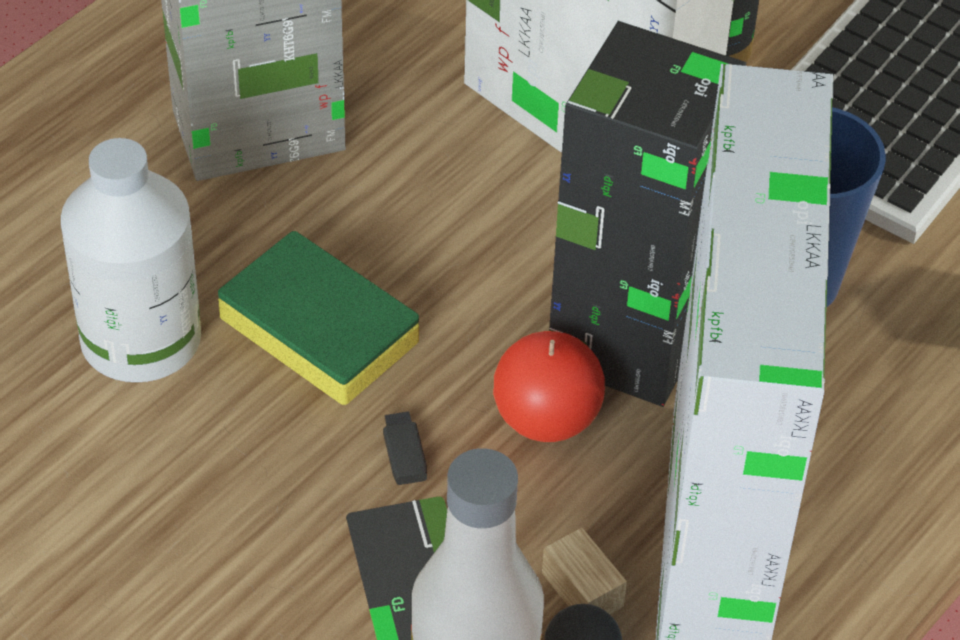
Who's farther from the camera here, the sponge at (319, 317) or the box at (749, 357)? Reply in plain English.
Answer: The sponge is more distant.
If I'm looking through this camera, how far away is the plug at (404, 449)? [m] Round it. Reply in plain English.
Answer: 1.3m.
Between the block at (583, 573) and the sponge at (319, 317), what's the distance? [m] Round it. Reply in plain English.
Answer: It's about 0.2m.
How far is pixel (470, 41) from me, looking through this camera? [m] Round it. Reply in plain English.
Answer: I'd say 1.5m.
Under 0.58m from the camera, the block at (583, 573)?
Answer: No
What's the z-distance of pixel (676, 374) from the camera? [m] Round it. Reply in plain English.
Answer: 1.3m.
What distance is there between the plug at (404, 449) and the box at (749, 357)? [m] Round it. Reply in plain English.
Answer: Around 0.3m.
